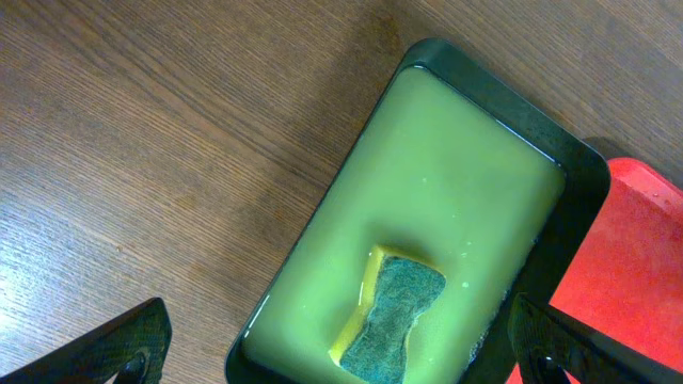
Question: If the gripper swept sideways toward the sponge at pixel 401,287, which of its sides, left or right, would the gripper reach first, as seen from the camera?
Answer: Left.

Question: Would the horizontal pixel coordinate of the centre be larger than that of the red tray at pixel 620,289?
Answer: No.

